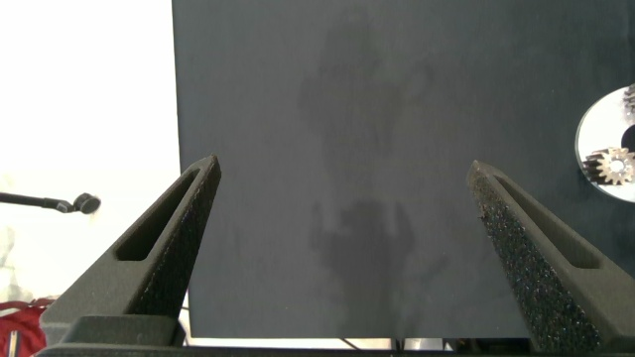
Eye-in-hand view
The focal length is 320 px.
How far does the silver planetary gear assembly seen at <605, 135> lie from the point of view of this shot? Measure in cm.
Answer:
36.4 centimetres
